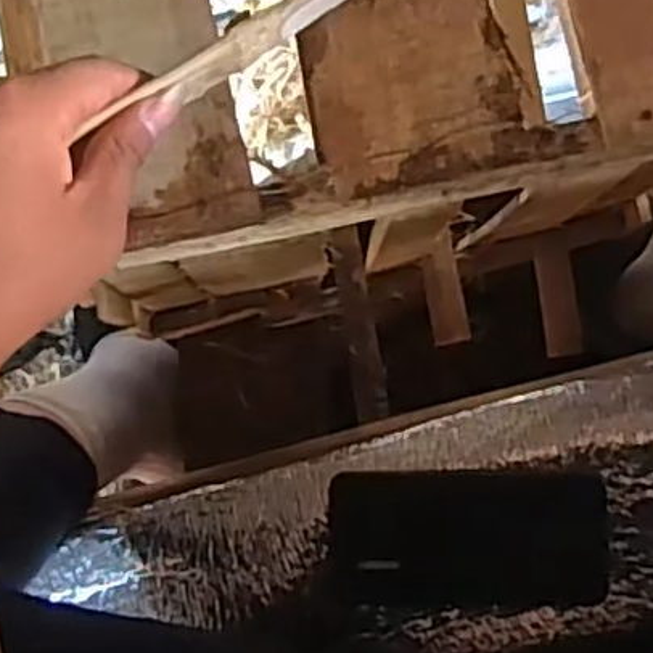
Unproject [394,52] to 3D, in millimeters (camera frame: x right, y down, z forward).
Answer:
(30, -119, 416)

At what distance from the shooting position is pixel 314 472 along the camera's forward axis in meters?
0.60

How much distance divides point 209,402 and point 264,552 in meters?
0.18

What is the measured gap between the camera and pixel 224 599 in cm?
59.9

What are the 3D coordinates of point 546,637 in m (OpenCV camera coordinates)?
(0.127, 0.180, 0.572)

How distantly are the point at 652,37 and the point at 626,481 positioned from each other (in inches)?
10.47

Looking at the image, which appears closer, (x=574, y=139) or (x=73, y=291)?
(x=73, y=291)

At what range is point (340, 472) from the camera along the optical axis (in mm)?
588

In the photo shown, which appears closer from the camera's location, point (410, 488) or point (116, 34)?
point (116, 34)

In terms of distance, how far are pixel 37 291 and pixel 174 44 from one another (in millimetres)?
150

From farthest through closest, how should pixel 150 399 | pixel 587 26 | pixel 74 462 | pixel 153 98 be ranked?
pixel 150 399 → pixel 74 462 → pixel 587 26 → pixel 153 98

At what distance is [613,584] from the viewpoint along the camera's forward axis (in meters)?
0.57

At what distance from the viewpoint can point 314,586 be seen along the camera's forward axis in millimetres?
587

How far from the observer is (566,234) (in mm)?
716

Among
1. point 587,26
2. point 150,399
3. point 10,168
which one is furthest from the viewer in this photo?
point 150,399

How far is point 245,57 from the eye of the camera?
36.9 cm

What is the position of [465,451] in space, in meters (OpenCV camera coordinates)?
(0.082, 0.074, 0.580)

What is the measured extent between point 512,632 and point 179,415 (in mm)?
305

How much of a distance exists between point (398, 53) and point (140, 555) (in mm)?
359

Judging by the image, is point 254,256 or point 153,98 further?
point 254,256

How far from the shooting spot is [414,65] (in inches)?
16.35

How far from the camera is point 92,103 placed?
33.8 centimetres

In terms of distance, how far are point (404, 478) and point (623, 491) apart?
12.6cm
